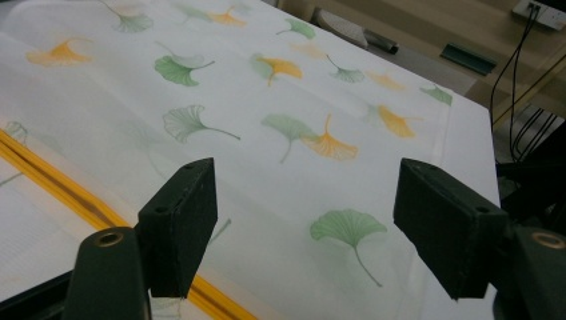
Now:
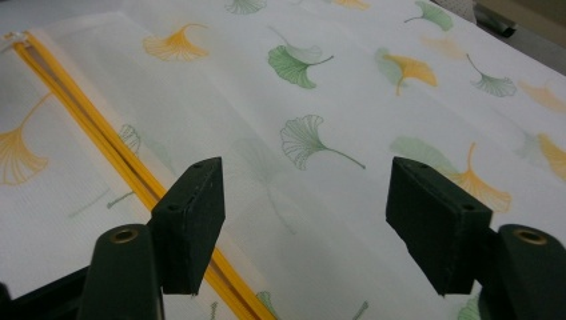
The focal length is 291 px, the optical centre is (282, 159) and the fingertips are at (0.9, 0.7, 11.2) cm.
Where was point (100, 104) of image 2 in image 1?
out of view
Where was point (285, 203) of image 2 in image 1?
[164, 162]
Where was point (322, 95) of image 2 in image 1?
[203, 90]
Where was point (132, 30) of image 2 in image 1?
[13, 44]
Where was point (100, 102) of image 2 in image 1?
out of view
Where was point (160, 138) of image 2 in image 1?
[49, 129]
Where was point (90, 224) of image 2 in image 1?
out of view
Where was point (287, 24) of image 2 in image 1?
[173, 39]
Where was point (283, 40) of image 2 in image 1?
[169, 52]
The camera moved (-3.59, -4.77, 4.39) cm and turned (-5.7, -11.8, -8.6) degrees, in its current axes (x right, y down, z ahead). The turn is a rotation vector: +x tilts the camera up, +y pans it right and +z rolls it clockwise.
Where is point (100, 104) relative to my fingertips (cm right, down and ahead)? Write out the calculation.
Match in image 1: out of view, so can't triangulate
Depth ≈ 18.1 cm
Right of the camera = (x - centre x) * depth / focal length = (100 - 282) * 18.1 / 291 = -11.3 cm
Down from the camera = (y - centre y) * depth / focal length = (104 - 159) * 18.1 / 291 = -3.4 cm
Offset = (right, down, depth) - fingertips = (-11.3, -3.4, 18.1) - (0.9, 0.7, 11.2) = (-12.2, -4.1, 6.9) cm
Is that point where the fingertips would close? no
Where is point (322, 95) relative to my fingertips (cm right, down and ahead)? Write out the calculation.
Match in image 1: (203, 90)
Lens distortion: small
Without the rotation = (203, 90) rotated by (5.7, 11.8, 8.6) degrees = (276, 55)
Parallax in x = 276 - 322 = -46 px
Pixels from centre = 276 - 282 = -6 px
Depth = (focal length * move right - pixels from centre * move ahead) / parallax = (291 * (-3.59) - (-6) * 4.39) / (-46) = (-1044.69 - (-26.34)) / (-46) = -1018.35 / (-46) = 22.1 cm
Right of the camera = (x - centre x) * depth / focal length = (322 - 282) * 22.1 / 291 = 3.0 cm
Down from the camera = (y - centre y) * depth / focal length = (95 - 159) * 22.1 / 291 = -4.9 cm
Offset = (right, down, depth) - fingertips = (3.0, -4.9, 22.1) - (0.9, 0.7, 11.2) = (2.1, -5.6, 10.9) cm
Is that point where the fingertips would close? no
